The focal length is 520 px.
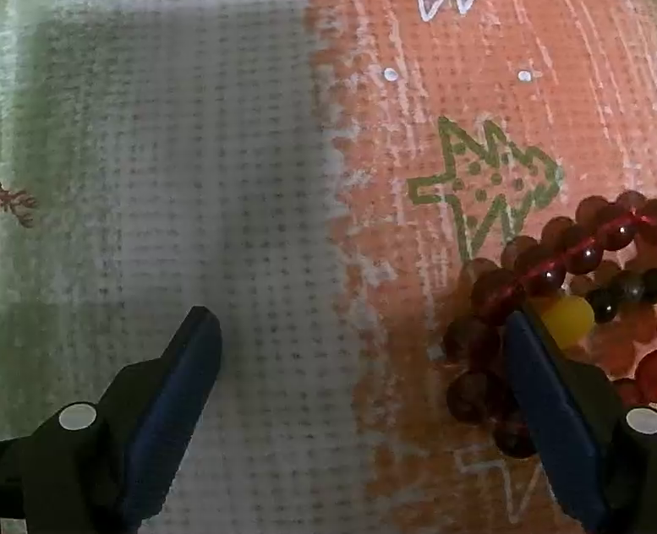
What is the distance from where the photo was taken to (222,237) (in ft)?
0.404

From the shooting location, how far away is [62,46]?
12.7cm

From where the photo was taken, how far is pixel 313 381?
117mm

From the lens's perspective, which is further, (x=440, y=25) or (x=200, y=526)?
(x=440, y=25)

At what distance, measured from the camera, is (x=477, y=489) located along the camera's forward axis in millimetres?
112

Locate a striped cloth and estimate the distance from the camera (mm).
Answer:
(226, 12), 134 mm

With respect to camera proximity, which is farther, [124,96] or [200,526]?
[124,96]

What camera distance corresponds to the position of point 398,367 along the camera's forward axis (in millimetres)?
119

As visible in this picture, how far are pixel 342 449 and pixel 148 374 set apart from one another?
1.86 inches

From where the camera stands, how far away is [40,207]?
0.122m

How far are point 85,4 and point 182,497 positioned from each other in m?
0.135

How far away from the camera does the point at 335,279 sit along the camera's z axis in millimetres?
122

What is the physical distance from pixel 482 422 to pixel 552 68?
0.331 feet

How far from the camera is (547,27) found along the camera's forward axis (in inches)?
5.39

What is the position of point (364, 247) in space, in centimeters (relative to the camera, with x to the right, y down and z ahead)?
(0.9, -0.5, 12.4)

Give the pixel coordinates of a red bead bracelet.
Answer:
(615, 241)

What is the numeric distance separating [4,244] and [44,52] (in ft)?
0.185

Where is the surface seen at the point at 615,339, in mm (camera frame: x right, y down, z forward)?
(74, 21, 121)
